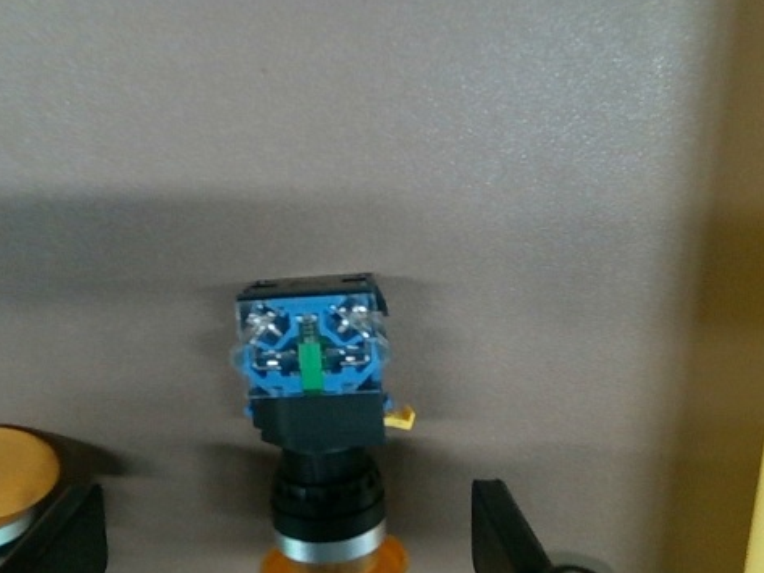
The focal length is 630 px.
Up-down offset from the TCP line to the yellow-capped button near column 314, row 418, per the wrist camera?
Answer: 1.0 inches up.
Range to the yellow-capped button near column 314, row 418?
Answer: 5.8 inches.
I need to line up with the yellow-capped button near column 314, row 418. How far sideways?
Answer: 0.3 inches right.
